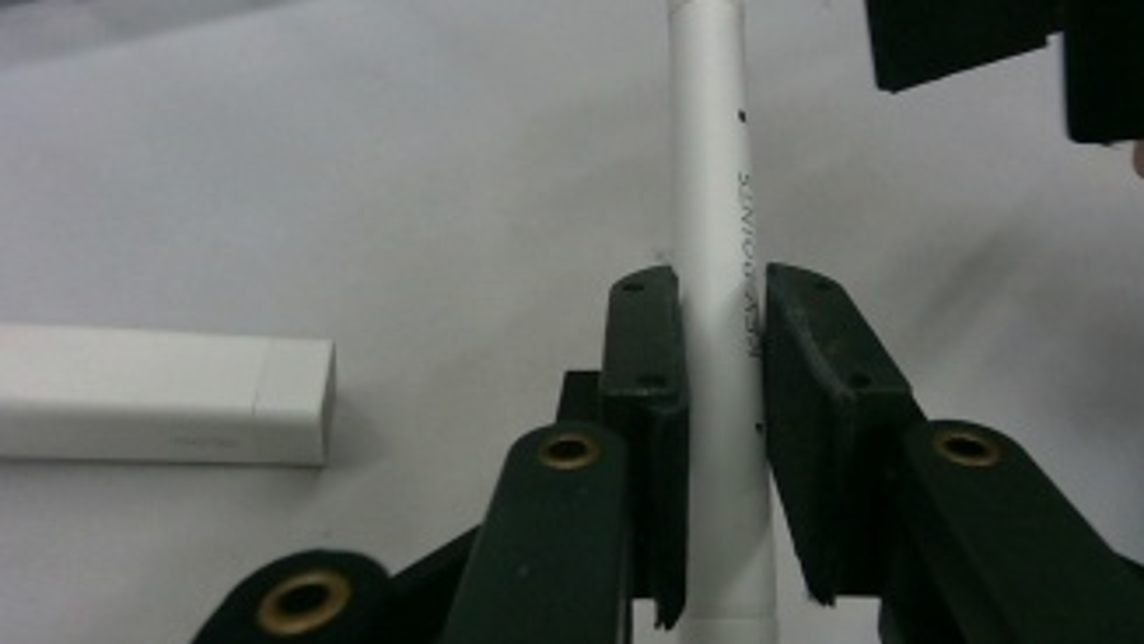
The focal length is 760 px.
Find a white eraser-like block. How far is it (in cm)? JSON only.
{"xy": [33, 390], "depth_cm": 13.0}
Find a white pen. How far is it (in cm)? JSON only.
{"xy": [725, 628], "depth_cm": 8.1}
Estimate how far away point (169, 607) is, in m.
0.131
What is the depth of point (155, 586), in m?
0.133
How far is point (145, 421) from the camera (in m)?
0.135
